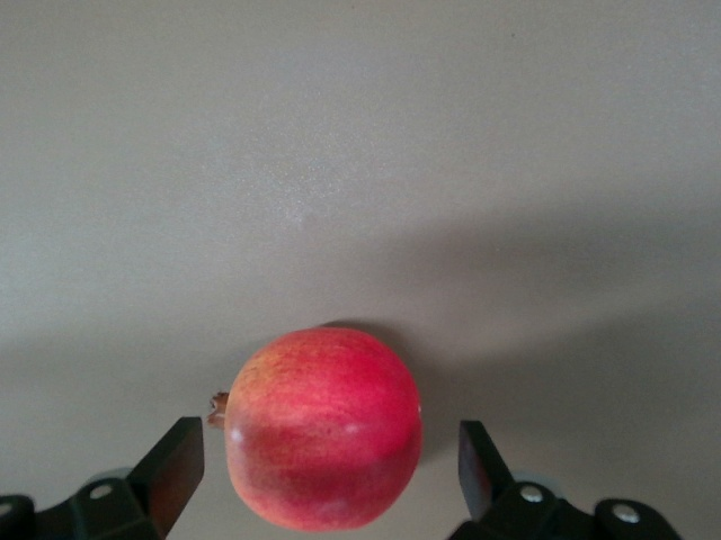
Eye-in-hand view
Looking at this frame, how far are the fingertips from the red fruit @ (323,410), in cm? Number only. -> 2
